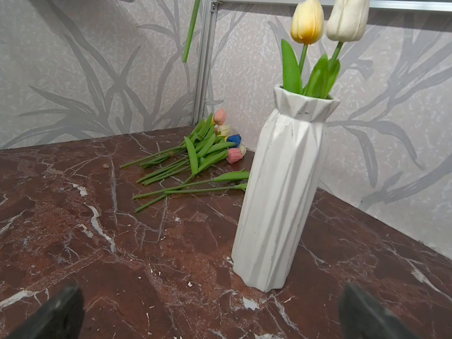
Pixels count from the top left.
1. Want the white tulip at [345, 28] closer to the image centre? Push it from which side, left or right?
Right.
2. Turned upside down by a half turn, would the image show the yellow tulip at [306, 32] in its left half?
Yes.
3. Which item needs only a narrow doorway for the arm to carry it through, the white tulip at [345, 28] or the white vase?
The white tulip.
